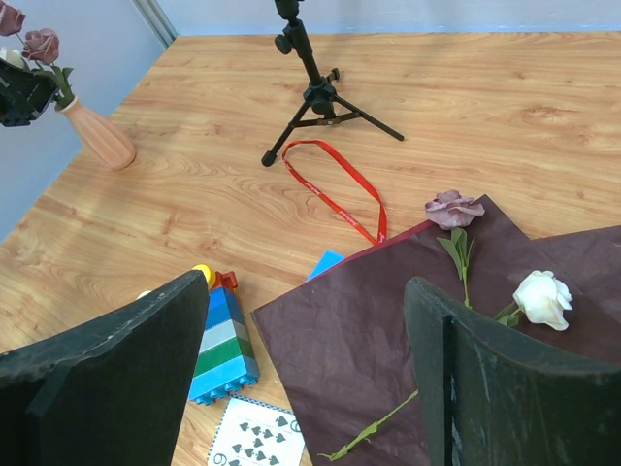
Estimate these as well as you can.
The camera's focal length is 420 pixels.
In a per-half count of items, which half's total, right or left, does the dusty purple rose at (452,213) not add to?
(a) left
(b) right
a

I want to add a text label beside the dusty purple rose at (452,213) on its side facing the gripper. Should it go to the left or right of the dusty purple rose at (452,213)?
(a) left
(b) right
a

